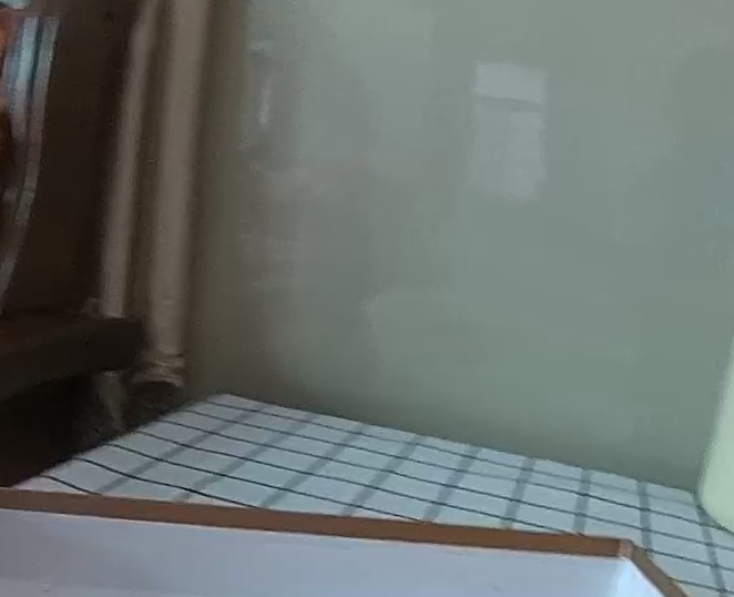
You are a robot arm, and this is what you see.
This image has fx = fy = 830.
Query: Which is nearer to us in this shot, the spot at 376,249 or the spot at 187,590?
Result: The spot at 187,590
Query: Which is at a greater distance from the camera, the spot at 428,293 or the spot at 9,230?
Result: The spot at 428,293
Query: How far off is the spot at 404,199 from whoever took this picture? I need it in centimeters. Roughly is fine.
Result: 74cm
